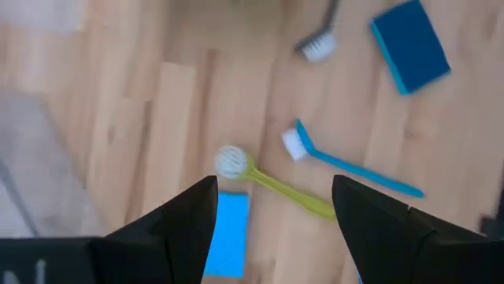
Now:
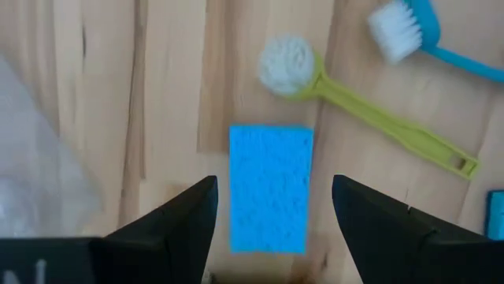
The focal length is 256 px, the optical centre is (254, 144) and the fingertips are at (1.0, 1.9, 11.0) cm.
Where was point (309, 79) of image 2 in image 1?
[244, 169]
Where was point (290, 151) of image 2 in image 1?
[235, 210]
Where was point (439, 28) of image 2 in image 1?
[312, 141]
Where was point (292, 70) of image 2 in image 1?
[234, 165]
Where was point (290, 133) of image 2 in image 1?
[234, 200]
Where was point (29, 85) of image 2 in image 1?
[70, 158]
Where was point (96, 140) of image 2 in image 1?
[111, 198]
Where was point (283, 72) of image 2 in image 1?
[229, 166]
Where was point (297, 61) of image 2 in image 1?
[237, 160]
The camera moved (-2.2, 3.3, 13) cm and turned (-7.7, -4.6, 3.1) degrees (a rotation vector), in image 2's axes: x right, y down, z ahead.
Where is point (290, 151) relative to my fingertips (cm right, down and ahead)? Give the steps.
In image 1: (235, 210)
Lens distortion: small
Without the rotation = (235, 210) rotated by (7.7, 4.6, -3.1) degrees = (258, 175)
Parallax in x = 258 - 290 = -32 px
Pixels from centre = 258 - 254 = 4 px
Depth = (focal length × move right - pixels from centre × move ahead) / parallax = (256 × (-2.2) - 4 × 13) / (-32) = (-563.2 - 52) / (-32) = -615.2 / (-32) = 19.2 cm
Right of the camera = (x - centre x) × depth / focal length = (290 - 254) × 19.2 / 256 = 2.7 cm
Down from the camera = (y - centre y) × depth / focal length = (151 - 144) × 19.2 / 256 = 0.5 cm
Offset = (right, down, depth) - fingertips = (2.7, 0.5, 19.2) - (1.0, 1.9, 11.0) = (1.7, -1.4, 8.2) cm
If I closed now, would that point be between the fingertips? no
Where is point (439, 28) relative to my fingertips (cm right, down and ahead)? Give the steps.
In image 1: (312, 141)
Lens distortion: small
Without the rotation = (312, 141) rotated by (7.7, 4.6, -3.1) degrees = (334, 102)
Parallax in x = 334 - 439 = -105 px
Pixels from centre = 334 - 254 = 80 px
Depth = (focal length × move right - pixels from centre × move ahead) / parallax = (256 × (-2.2) - 80 × 13) / (-105) = (-563.2 - 1040) / (-105) = -1603.2 / (-105) = 15.3 cm
Right of the camera ≈ 11.3 cm
Down from the camera ≈ -7.0 cm
Offset = (right, down, depth) - fingertips = (11.3, -7.0, 15.3) - (1.0, 1.9, 11.0) = (10.3, -8.9, 4.3) cm
If I closed now, would that point be between the fingertips? no
